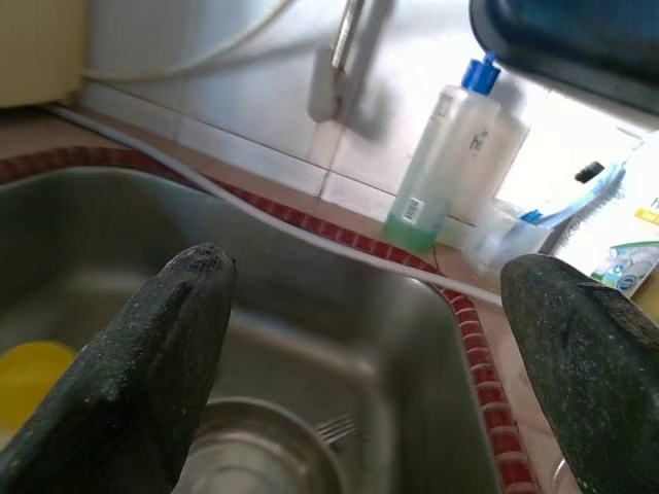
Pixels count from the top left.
How wide is the green-tinted squeeze bottle, so I know how far to open the claw?
[A] 9.8 centimeters
[B] 5.5 centimeters
[B]
How long is it, the green-tinted squeeze bottle?
[A] 21.4 centimeters
[B] 12.1 centimeters
[A]
Can you tell how far the fork is from the camera?
[A] 6.8 centimeters
[B] 40.7 centimeters
[C] 12.3 centimeters
[D] 22.4 centimeters
[B]
The steel bowl and the green-tinted squeeze bottle: which is further from the camera?
[A] the green-tinted squeeze bottle
[B] the steel bowl
[A]
